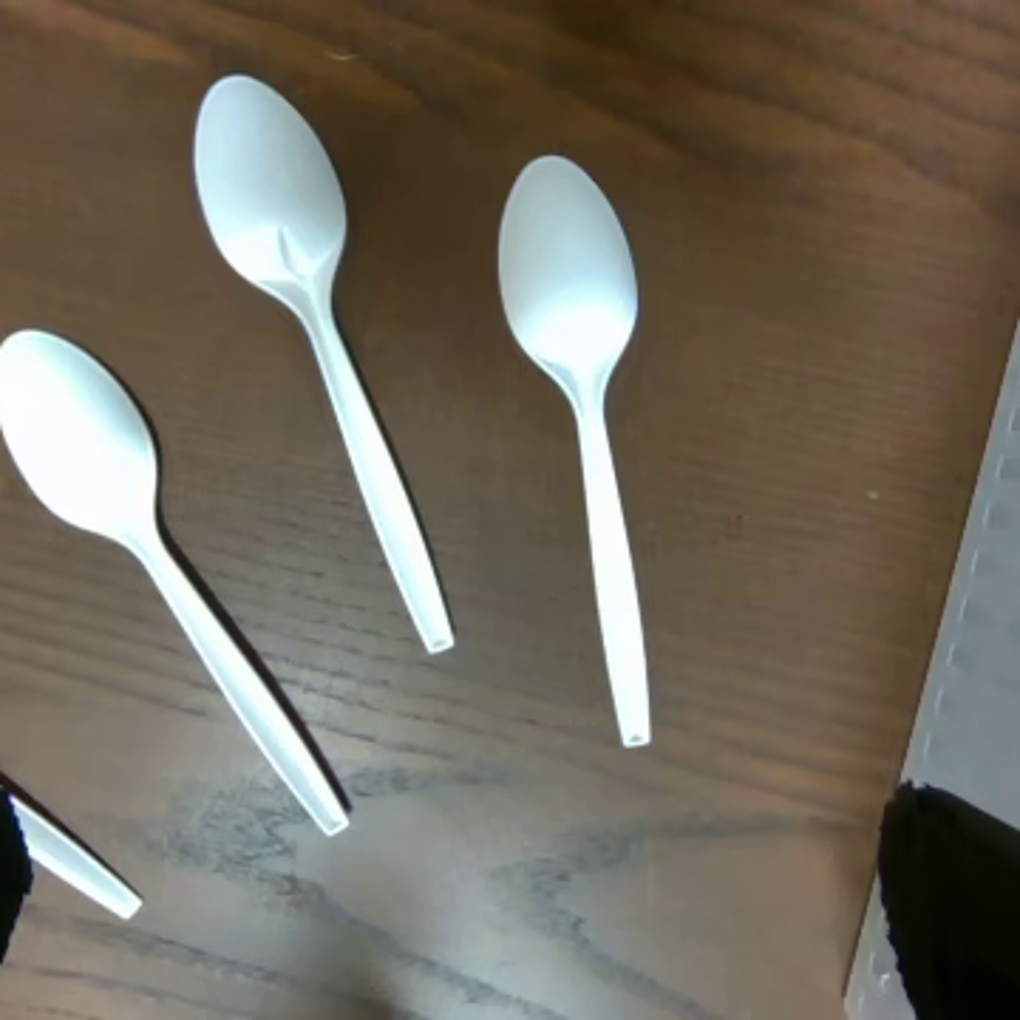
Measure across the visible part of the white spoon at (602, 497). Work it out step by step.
Real size ≈ 17.0 cm
Endpoints: (546, 157), (644, 743)
Size in the image = √((644 - 546)² + (743 - 157)²) = 594 px
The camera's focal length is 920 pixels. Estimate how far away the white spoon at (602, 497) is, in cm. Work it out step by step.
Distance = focal length × real size / size in the image = 920 × 17.0 / 594 = 26.3 cm
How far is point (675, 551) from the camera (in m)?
0.268
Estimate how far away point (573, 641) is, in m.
0.270
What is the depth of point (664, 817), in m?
0.277
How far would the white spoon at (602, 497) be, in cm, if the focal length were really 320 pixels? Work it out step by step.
Distance = focal length × real size / size in the image = 320 × 17.0 / 594 = 9.2 cm
